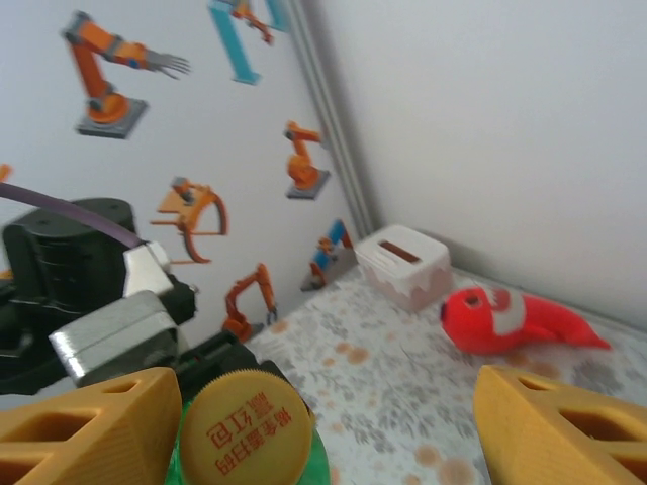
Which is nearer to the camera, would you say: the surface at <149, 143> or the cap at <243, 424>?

the cap at <243, 424>

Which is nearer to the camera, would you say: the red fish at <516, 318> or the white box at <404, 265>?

the red fish

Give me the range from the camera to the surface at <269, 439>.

~8.8 centimetres

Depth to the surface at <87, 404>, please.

~7.2 centimetres

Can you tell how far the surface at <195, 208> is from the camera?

~80.4 centimetres

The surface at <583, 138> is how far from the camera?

~53.5 centimetres

